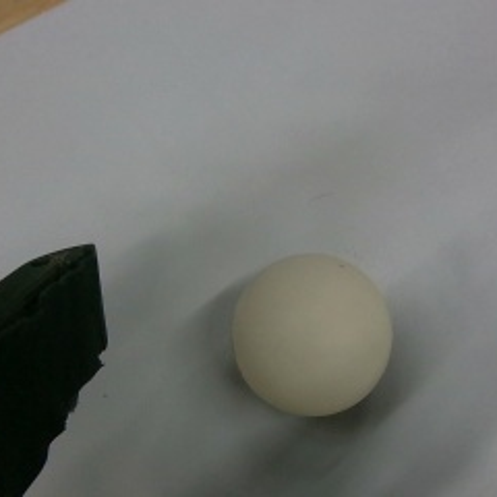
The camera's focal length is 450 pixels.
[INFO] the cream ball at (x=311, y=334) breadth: 3.9 cm
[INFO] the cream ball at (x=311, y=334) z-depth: 9.8 cm
